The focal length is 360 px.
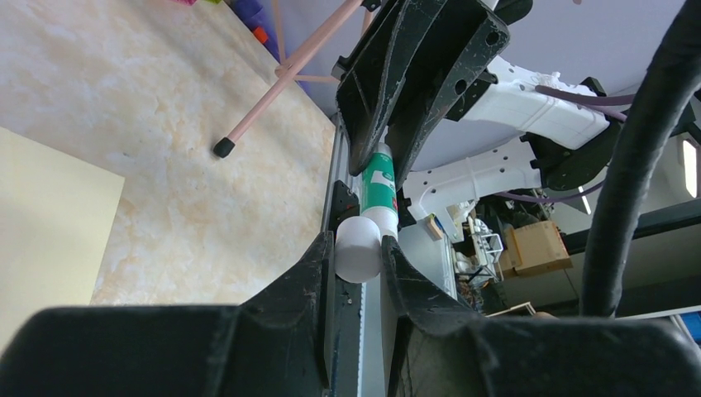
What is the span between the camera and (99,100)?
363 mm

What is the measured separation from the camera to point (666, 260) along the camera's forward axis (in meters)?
3.94

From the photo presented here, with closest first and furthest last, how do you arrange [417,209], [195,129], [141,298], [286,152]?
1. [141,298]
2. [195,129]
3. [417,209]
4. [286,152]

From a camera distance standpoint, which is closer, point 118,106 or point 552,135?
point 118,106

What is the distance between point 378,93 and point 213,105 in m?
0.36

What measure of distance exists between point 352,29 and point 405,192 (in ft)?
1.19

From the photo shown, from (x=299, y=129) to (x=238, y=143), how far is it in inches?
6.74

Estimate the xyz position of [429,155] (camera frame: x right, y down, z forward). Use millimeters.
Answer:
(190, -111, 931)

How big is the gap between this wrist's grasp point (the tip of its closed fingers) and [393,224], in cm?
2.9

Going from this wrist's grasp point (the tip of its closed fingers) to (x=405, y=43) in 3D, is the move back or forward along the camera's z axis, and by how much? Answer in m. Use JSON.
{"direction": "forward", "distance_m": 0.060}

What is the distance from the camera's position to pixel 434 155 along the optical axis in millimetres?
924

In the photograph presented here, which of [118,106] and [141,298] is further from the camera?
[118,106]

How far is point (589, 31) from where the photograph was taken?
2.159 ft

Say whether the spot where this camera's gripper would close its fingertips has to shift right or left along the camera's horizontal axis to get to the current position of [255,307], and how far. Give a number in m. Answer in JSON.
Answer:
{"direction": "left", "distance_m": 0.021}

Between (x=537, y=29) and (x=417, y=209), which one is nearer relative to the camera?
(x=417, y=209)

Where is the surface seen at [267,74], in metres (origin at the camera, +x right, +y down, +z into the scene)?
(-0.161, -0.225, 0.644)

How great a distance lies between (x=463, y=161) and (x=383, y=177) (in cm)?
37.7

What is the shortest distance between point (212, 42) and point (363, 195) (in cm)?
48.2

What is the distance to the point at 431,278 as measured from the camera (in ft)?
3.09

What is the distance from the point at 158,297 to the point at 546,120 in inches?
18.02

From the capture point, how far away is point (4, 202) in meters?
0.27

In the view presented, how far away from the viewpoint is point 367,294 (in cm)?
65.4

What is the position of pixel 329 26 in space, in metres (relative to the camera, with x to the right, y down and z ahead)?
(-0.038, -0.243, 0.502)

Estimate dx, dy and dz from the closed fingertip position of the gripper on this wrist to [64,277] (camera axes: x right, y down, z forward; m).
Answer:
(-0.237, 0.045, 0.138)

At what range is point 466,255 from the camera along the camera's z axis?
3.19 metres

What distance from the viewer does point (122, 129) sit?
1.228 feet

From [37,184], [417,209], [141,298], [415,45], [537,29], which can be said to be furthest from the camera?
[537,29]
